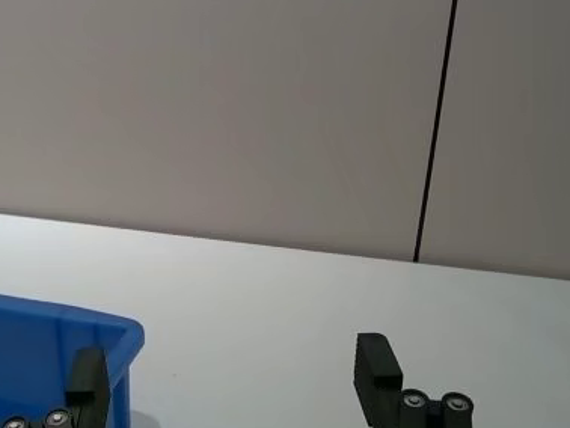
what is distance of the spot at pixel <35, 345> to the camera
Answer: 33.3 centimeters.
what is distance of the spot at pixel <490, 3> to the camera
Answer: 49.0 centimeters.
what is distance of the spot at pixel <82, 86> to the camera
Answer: 54.9 centimeters.
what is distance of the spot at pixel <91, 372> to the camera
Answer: 15.1 centimeters.
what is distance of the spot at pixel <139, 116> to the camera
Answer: 55.7 centimeters.
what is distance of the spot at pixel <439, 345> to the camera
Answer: 45.2 centimeters.
